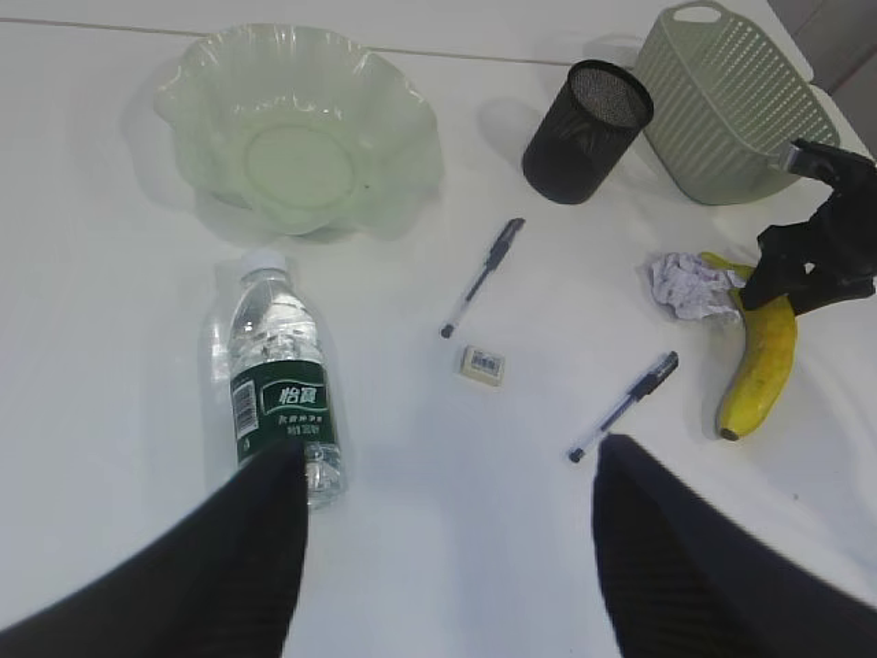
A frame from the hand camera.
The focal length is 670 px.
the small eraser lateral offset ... 3 centimeters right
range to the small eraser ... 51 centimeters
